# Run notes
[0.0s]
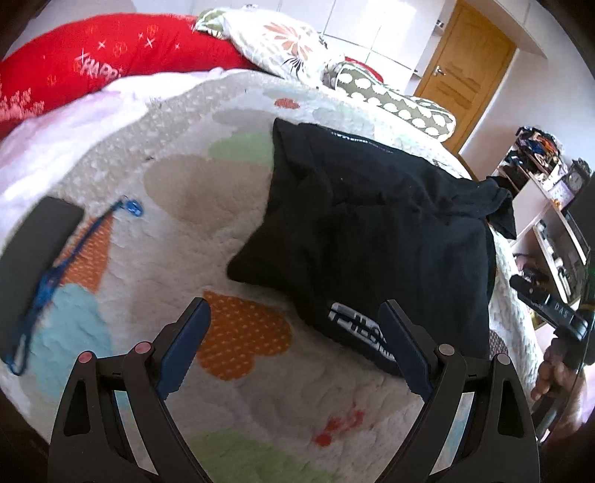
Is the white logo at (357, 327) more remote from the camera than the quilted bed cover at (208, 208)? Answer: no
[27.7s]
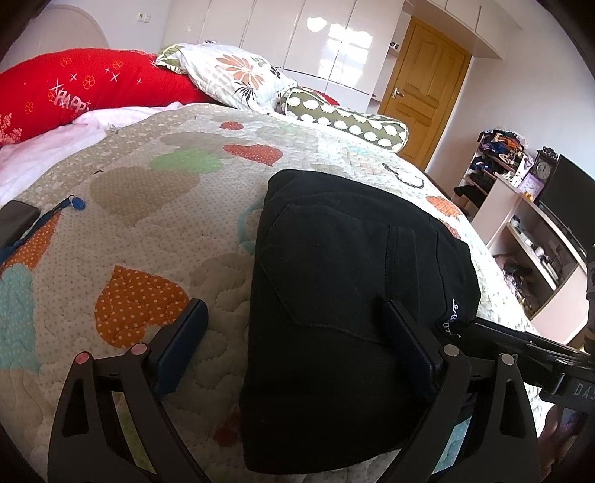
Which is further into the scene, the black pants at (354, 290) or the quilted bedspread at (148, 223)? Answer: the quilted bedspread
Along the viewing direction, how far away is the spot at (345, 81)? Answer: 1703 millimeters
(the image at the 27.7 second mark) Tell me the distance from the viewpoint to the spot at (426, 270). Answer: 128 millimeters
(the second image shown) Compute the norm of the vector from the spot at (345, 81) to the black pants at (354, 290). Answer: 2251 millimeters
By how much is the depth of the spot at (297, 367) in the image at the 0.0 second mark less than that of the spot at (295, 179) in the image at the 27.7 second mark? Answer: 45 millimeters
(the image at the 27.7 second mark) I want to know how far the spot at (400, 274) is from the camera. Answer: 121 millimeters
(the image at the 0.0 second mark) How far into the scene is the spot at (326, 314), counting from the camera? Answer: 129 millimeters
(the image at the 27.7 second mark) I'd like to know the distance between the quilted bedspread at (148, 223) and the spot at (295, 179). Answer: 121 millimeters
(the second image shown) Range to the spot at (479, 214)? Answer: 1314 millimeters
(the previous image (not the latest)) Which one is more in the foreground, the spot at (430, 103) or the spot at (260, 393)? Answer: the spot at (260, 393)
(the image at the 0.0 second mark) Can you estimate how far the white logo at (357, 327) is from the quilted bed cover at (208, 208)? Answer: 145 millimeters
